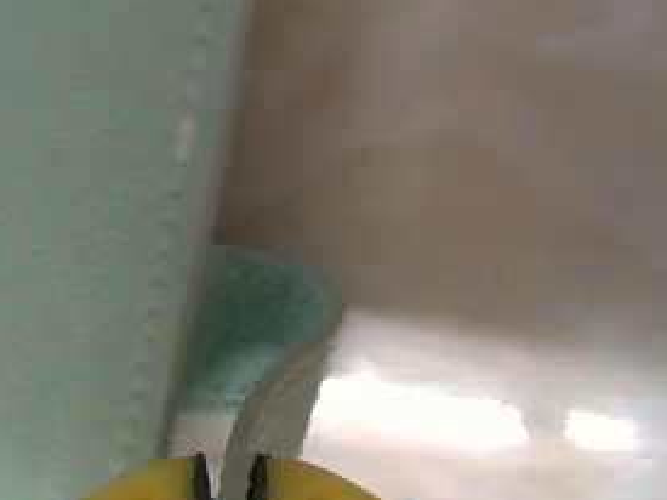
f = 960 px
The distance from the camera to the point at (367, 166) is 4 inches.
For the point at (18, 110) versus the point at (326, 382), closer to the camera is the point at (18, 110).
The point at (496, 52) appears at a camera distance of 4 inches.
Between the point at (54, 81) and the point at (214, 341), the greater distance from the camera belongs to the point at (214, 341).
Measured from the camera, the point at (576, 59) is 4 inches away.
